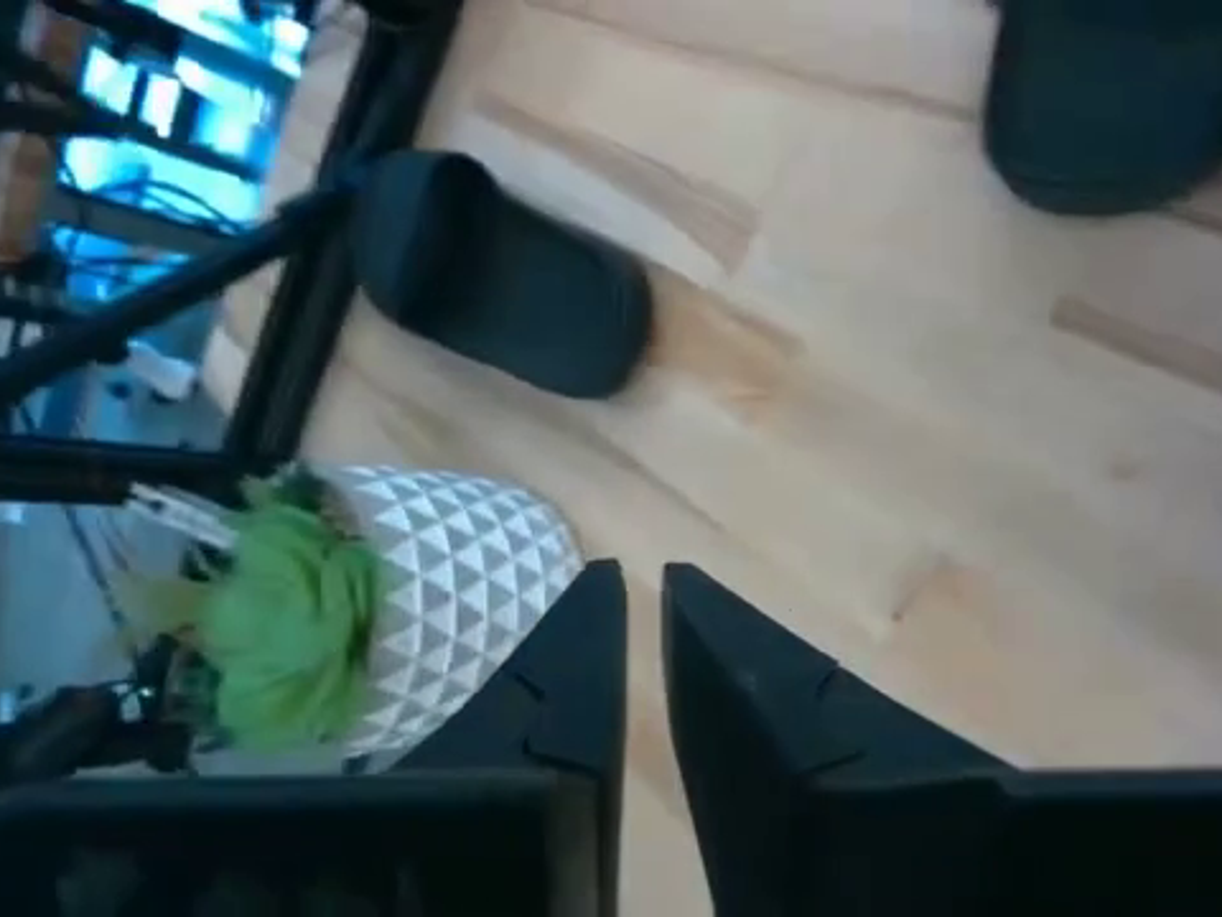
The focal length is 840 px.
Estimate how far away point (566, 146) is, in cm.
45.6
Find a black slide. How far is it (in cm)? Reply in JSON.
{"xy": [492, 278], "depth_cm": 45.0}
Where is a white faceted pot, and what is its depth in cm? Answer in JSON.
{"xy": [469, 538], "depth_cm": 36.4}
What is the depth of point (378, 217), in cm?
47.1
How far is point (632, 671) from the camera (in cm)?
39.6
